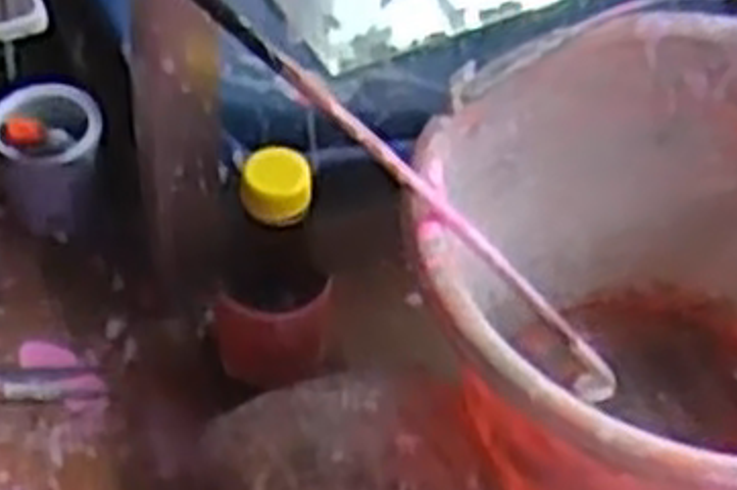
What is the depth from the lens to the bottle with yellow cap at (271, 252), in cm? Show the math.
Edge pixels: (288, 147), (261, 389)
Real size parallel to the image plane ≈ 11.3 cm
Size in pixels = √((288 - 261)² + (389 - 147)²) = 244 px
Focal length ≈ 1500 px
Depth = focal length · real size / size in pixels = 1500 · 11.3 / 244 = 69.5 cm
